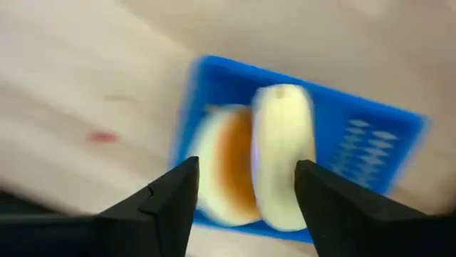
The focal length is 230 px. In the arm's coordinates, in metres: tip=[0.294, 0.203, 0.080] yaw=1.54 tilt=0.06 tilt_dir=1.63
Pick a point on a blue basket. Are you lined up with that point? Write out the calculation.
Blue basket: pixel (368, 132)
Going straight down, the gripper lands at: (241, 139)
Error right in the image ≈ 0.127 m
Error up in the image ≈ -0.022 m, ignoring height (the point only appears above the landing spot because of the viewpoint)
Image right, in the arm's axes = (cos(yaw), sin(yaw)) = (cos(1.54), sin(1.54)) = (0.031, 1.000)
Image up, in the arm's axes = (-sin(yaw), cos(yaw)) = (-1.000, 0.031)
Move = error right · image right + error up · image up = 0.127 · (0.031, 1.000) + (-0.022) · (-1.000, 0.031) = (0.026, 0.126) m
New position = tip + move = (0.294, 0.203) + (0.026, 0.126) = (0.320, 0.329) m
Length of the move = √(0.026² + 0.126²) = 0.129 m
Lined up (within 0.02 m)? 0.129 ≥ 0.02, so no
